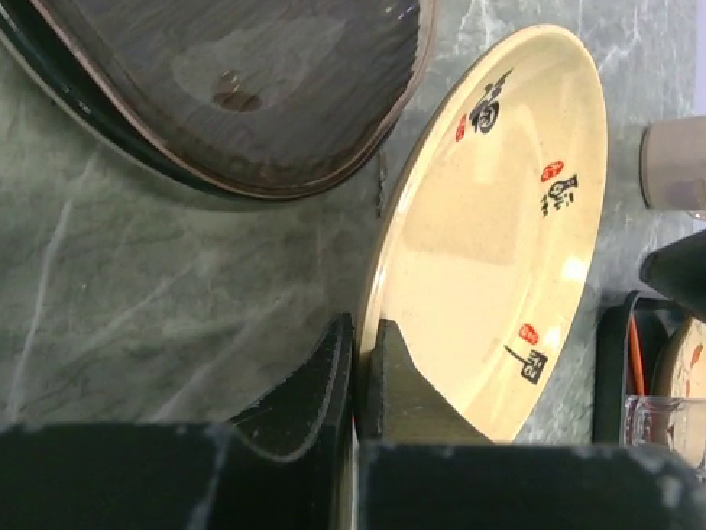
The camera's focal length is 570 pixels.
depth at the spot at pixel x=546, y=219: 22.0 centimetres
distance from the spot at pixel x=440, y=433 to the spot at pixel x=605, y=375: 42.8 centimetres
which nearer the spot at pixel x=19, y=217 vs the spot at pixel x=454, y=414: The spot at pixel x=454, y=414
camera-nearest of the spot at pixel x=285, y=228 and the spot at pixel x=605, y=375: The spot at pixel x=285, y=228
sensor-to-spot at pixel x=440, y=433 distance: 3.4 centimetres
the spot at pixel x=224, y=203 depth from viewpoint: 17.7 centimetres
